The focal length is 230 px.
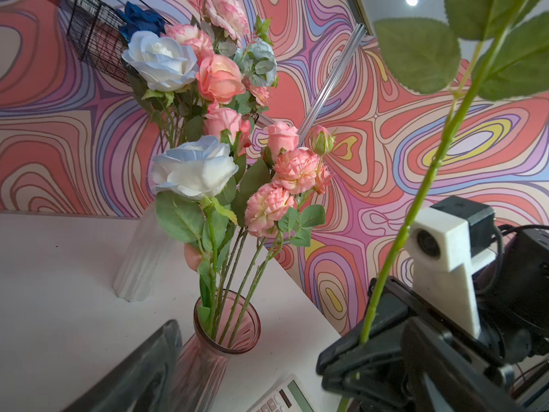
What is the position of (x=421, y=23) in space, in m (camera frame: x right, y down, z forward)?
(0.070, -0.081, 0.103)

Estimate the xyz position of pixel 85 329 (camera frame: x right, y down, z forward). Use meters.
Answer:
(-0.332, 0.203, 0.438)

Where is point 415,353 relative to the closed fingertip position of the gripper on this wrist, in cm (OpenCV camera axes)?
(4.4, 0.0, -1.6)

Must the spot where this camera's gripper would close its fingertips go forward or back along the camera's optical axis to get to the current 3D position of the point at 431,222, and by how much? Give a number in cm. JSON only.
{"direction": "forward", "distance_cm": 4.7}

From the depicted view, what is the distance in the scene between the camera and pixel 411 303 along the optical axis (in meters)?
0.18

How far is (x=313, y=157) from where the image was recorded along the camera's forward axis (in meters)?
0.29

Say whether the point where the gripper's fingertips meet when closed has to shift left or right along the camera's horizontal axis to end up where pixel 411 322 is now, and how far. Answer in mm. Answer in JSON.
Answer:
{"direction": "right", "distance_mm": 46}

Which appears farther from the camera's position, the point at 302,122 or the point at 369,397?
the point at 302,122

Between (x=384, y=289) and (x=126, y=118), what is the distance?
2.313ft

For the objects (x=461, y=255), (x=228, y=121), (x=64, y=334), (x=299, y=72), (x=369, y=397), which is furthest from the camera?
(x=299, y=72)

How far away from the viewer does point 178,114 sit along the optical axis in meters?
0.39

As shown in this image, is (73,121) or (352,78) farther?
(352,78)

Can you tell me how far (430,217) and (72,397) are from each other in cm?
51.1

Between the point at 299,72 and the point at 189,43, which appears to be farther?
the point at 299,72

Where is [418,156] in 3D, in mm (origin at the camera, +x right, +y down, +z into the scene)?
(491, -157, 746)

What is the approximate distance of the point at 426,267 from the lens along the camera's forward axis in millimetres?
169

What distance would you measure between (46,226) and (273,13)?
2.650ft

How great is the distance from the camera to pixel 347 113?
0.92 metres

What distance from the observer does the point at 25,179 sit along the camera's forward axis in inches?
22.37

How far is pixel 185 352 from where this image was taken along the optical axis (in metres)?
0.34

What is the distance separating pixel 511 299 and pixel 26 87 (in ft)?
2.65

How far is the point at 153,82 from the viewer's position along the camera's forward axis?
0.951 feet

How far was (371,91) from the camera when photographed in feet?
2.85

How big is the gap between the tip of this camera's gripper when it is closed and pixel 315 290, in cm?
90.0

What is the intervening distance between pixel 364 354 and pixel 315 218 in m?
0.18

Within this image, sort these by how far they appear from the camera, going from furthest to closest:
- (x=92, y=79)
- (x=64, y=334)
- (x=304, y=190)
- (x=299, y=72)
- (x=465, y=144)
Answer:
(x=299, y=72), (x=465, y=144), (x=92, y=79), (x=64, y=334), (x=304, y=190)

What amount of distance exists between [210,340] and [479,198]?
791 millimetres
